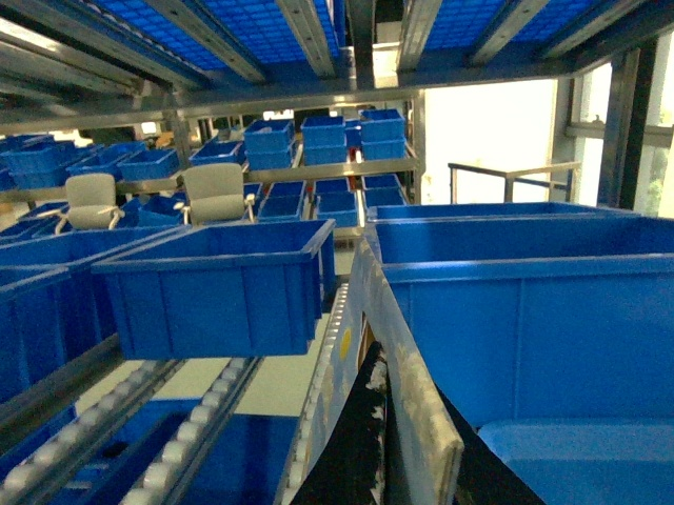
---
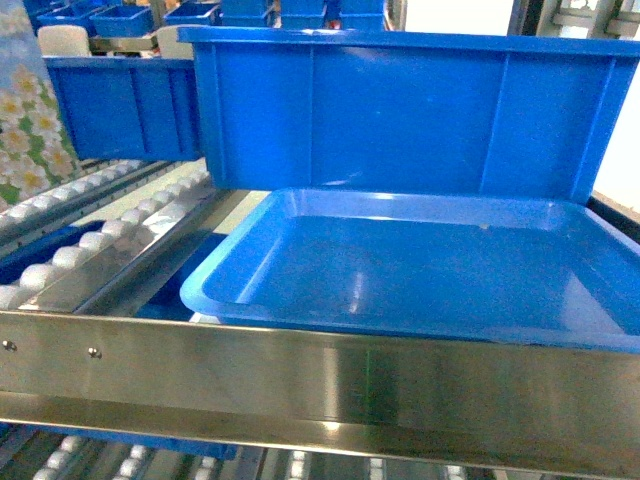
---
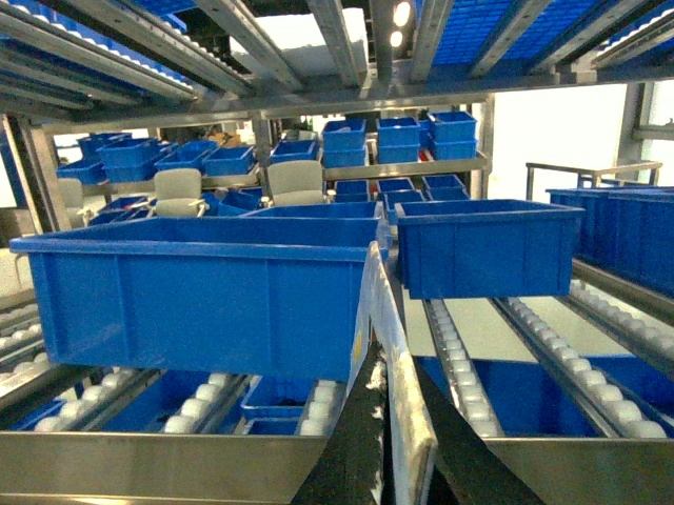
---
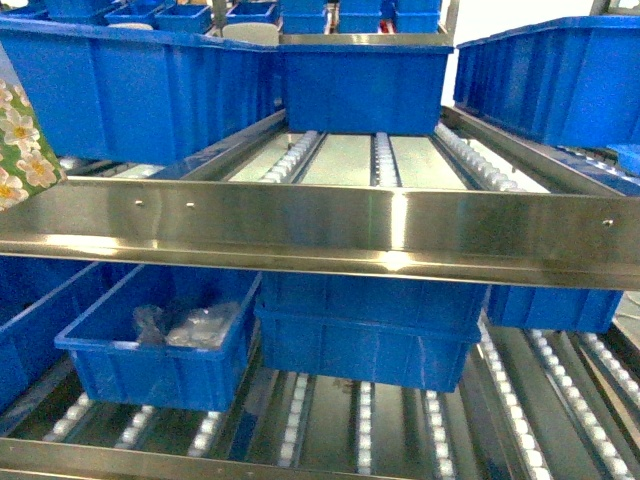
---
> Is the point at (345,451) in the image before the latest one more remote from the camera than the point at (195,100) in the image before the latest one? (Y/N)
N
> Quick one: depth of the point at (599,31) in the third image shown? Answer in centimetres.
78.7 centimeters
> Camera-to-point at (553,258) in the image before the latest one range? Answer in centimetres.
81.0 centimeters
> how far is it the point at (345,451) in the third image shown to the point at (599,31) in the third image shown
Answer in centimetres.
97.7 centimeters
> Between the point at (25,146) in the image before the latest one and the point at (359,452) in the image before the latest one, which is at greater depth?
the point at (25,146) in the image before the latest one
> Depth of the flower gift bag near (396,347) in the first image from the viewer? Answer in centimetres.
8.5 centimeters
